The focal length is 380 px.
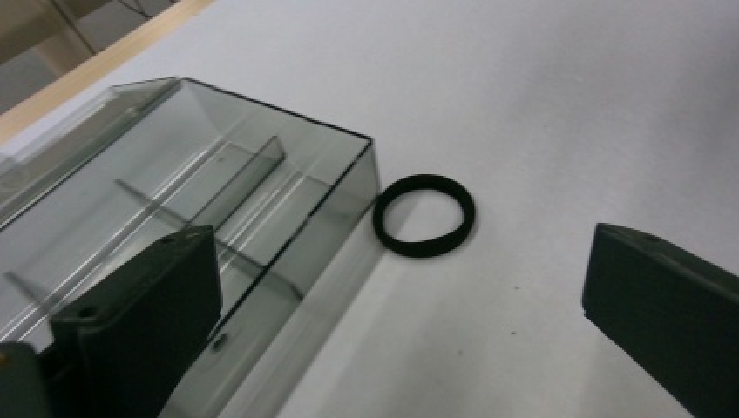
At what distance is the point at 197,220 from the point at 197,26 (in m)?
0.232

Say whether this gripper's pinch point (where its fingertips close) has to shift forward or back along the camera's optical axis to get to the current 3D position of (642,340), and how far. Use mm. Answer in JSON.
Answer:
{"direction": "back", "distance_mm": 39}

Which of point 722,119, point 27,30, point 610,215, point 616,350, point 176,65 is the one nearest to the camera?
point 616,350

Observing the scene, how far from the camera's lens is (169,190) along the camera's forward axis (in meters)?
0.213

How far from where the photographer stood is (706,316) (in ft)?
0.206

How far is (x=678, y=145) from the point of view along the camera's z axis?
0.181m

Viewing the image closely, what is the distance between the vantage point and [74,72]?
1.216 ft

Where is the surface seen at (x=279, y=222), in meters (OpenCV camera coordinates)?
(-0.045, 0.006, 0.189)

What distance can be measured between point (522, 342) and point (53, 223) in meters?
0.211

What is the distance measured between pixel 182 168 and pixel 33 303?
95 mm

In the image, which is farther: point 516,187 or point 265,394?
point 516,187

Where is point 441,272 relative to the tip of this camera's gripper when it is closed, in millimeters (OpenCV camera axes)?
(21, 19, 48)

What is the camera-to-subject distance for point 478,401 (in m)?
0.131

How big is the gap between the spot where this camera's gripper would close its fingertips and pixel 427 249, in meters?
0.055

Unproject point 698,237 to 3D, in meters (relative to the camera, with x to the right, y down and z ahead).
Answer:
(0.134, 0.011, 0.153)

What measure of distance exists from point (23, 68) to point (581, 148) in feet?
8.704

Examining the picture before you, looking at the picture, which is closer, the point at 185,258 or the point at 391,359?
the point at 185,258

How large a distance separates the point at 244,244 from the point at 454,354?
108 mm

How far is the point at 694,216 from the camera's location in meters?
0.159

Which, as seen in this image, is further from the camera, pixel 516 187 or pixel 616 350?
pixel 516 187

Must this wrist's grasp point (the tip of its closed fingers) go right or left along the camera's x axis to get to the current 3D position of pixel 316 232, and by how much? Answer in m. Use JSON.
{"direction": "left", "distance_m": 0.029}

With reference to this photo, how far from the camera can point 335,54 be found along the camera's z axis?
0.907ft

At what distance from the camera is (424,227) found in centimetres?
17.6

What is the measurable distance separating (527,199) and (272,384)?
0.446ft

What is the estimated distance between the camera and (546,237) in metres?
0.164

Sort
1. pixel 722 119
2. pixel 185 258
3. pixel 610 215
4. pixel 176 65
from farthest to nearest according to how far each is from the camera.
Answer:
pixel 176 65
pixel 722 119
pixel 610 215
pixel 185 258

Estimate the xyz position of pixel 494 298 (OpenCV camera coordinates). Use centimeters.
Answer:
(5.0, 3.6, 15.2)
